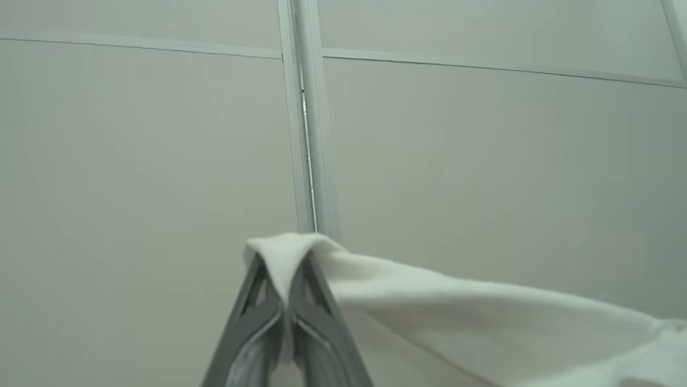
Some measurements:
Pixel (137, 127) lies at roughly fifty-five centimetres from the camera.
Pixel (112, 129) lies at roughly fifty-three centimetres from the camera.
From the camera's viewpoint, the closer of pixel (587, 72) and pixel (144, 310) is pixel (144, 310).
